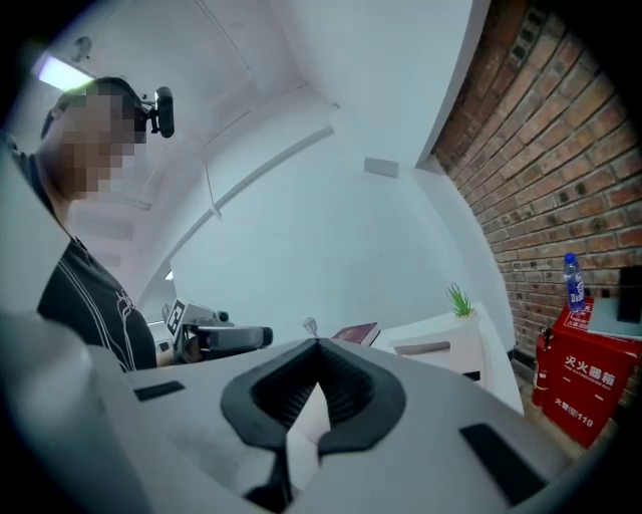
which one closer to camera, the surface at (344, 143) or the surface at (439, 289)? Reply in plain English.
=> The surface at (439, 289) is the nearer one.
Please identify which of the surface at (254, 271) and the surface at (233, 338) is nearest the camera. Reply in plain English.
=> the surface at (233, 338)
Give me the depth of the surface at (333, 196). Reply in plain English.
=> I'd say 97.9cm.
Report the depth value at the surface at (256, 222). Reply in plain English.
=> Approximately 110.3cm.
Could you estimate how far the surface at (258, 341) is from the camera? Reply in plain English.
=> Estimated at 16.6cm.
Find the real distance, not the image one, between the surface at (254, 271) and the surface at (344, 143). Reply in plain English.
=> The distance is about 116.9cm.
